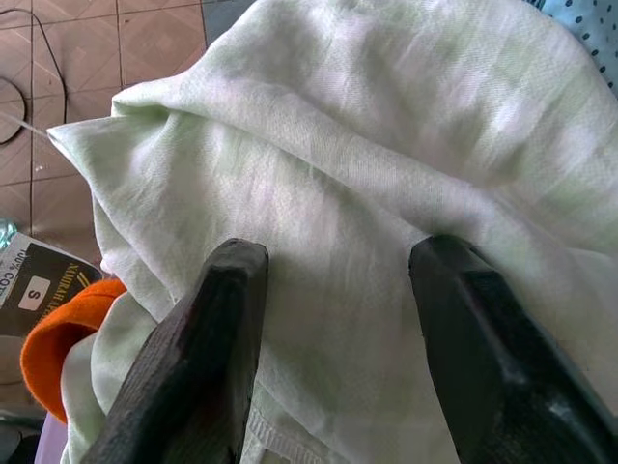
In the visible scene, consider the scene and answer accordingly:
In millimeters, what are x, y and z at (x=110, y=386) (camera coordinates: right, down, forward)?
(-54, 43, 105)

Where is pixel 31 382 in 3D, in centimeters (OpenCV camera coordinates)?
(-8.1, 4.5, 11.3)

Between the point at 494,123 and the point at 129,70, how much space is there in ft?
2.967

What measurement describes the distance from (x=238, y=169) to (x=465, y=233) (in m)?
0.063

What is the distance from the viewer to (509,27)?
118mm

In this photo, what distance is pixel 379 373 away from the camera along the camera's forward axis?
10.0 centimetres

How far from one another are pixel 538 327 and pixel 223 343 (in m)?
0.049

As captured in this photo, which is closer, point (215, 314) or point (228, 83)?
point (215, 314)

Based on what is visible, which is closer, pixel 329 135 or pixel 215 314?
pixel 215 314

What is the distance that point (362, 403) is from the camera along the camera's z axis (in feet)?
0.323

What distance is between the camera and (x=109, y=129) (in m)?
0.116

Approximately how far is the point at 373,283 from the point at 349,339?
0.016 m

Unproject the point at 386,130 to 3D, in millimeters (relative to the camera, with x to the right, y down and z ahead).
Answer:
(22, -28, 114)

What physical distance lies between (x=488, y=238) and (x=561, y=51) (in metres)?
0.062

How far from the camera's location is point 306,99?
0.375 feet

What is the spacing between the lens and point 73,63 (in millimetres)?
848

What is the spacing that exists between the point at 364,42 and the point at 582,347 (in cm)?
10.3

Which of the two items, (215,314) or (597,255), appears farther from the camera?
(597,255)

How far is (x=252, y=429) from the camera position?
0.098 meters

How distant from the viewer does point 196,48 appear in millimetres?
853

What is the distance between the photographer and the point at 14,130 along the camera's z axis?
818mm
